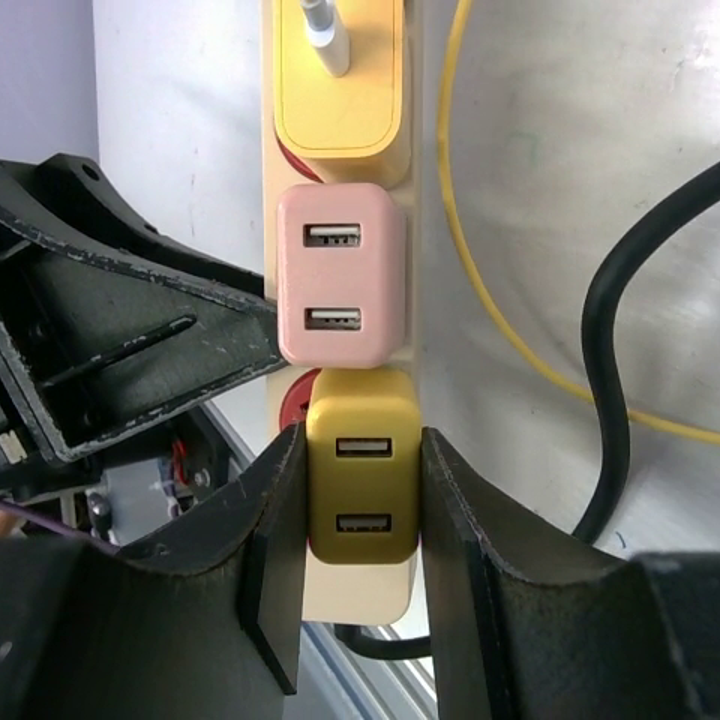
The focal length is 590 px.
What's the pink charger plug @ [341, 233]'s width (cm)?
2.8 centimeters

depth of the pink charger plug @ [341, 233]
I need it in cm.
12.7 centimeters

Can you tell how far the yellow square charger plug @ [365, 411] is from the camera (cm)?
12.8 centimeters

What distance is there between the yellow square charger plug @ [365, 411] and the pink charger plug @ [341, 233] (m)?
0.039 meters

